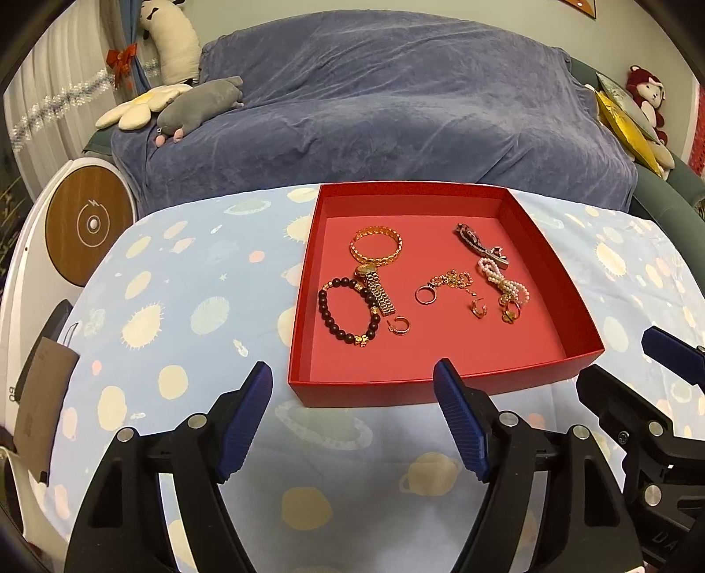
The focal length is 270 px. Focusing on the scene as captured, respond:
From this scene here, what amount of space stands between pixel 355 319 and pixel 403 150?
70.1cm

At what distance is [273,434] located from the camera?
0.179 metres

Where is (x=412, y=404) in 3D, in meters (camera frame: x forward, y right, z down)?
(0.189, 0.043, 0.080)

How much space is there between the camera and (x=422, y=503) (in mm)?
141

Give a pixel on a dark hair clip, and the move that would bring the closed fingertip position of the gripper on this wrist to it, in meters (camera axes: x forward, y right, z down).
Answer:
(480,245), offset (0.157, 0.145, -0.094)

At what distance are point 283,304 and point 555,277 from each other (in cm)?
27.1

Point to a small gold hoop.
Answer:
[398,326]

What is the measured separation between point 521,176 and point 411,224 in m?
0.709

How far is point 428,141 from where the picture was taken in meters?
0.717

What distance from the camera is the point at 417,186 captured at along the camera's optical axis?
309 millimetres

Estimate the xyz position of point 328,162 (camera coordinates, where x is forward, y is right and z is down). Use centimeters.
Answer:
(78.2, -8.1, -42.1)

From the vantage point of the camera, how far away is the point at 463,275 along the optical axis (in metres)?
0.267

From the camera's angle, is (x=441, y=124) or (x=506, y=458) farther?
(x=441, y=124)

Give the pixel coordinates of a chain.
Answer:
(448, 280)

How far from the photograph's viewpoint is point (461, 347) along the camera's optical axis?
0.714 feet

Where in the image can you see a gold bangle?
(377, 245)

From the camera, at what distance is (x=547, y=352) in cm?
20.3

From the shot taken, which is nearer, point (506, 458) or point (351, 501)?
point (506, 458)

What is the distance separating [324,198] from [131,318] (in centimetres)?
28.9

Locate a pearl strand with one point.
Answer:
[502,280]

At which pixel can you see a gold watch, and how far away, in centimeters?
(378, 287), 25.8 centimeters

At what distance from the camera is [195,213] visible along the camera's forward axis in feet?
1.276

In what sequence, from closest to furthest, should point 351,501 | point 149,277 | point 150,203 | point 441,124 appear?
point 351,501, point 149,277, point 441,124, point 150,203
